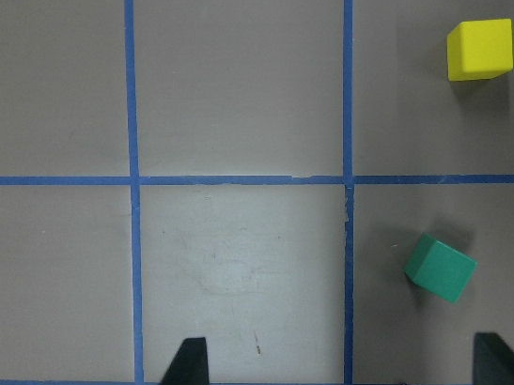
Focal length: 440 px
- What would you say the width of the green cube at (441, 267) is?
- 2.5 in
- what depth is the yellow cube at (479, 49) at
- 16.7 in
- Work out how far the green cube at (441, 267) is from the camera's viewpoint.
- 17.1 in
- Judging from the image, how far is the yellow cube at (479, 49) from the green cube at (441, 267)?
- 8.5 in
